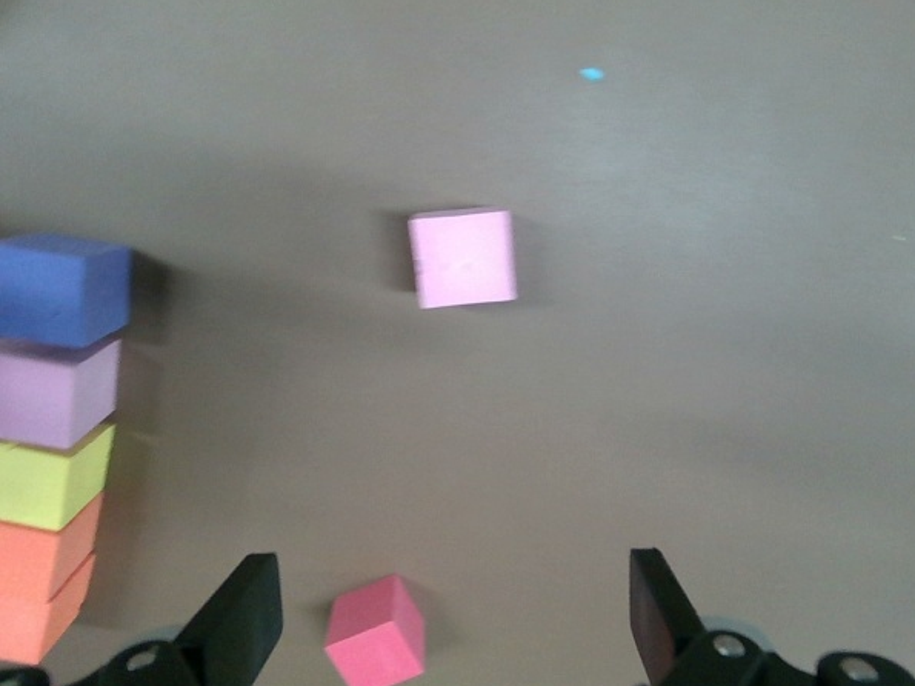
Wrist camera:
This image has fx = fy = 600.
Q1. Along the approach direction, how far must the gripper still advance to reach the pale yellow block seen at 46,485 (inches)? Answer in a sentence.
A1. Moving straight along its axis, the tool tip reaches the level of the pale yellow block seen at 46,485 after 9.5 in.

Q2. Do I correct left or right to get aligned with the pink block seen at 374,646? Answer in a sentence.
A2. Horizontally, the pink block seen at 374,646 is offset from the gripper to the left.

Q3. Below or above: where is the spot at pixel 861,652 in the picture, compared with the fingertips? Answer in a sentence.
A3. In the picture, the spot at pixel 861,652 is below the fingertips.

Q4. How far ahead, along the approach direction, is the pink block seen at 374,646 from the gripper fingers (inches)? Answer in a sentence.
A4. Moving straight along its axis, the tool tip reaches the level of the pink block seen at 374,646 after 11.3 in.

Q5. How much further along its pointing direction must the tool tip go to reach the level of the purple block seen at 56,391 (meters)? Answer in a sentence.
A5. Depth-wise, along the approach, the purple block seen at 56,391 lies in front of the fingers by 0.228 m.

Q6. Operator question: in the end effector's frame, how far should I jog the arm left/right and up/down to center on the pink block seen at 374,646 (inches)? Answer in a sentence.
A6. The alignment correction needed for the pink block seen at 374,646 in the tool frame is 3.3 in to the left and 8.6 in down.

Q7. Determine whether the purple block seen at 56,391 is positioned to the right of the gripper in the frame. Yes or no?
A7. No

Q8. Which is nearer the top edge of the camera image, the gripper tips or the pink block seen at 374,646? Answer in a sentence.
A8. The gripper tips are nearer the top of the camera image than the pink block seen at 374,646.

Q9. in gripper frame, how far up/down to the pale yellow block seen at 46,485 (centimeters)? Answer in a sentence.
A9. For the arm to point straight at the pale yellow block seen at 46,485, its up/down shift in the end effector's frame is 6.8 cm down.

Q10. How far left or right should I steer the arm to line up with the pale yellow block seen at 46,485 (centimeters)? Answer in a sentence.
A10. The lateral shift required before the jaws line up with the pale yellow block seen at 46,485 is 29.8 cm to the left.

